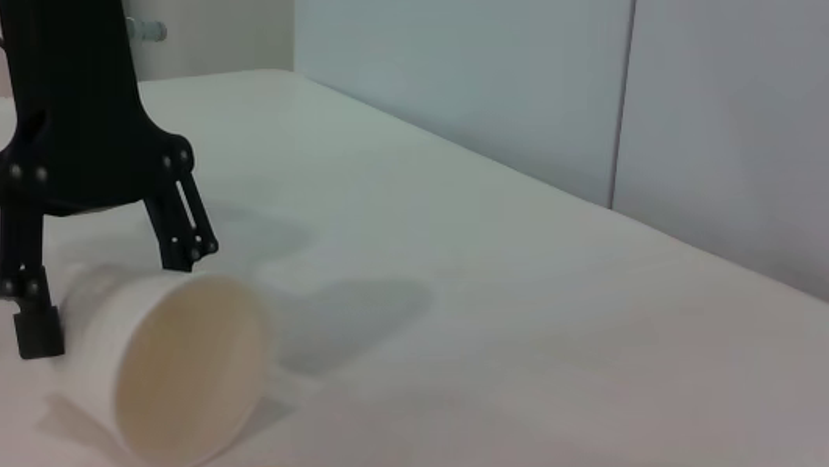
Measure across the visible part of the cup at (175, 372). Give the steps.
Physical span ~ 7.7 cm
Edges: (57, 361), (265, 382)
Apparent span = sqrt((265 - 57)**2 + (382 - 361)**2) = 209 px
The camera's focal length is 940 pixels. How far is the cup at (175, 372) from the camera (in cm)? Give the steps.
Distance = focal length * physical span / apparent span = 940 * 7.7 / 209 = 34.6 cm
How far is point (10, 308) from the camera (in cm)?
46.3
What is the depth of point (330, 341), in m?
0.439
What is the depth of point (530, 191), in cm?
62.2
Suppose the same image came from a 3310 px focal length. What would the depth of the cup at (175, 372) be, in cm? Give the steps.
Distance = focal length * physical span / apparent span = 3310 * 7.7 / 209 = 121.9 cm
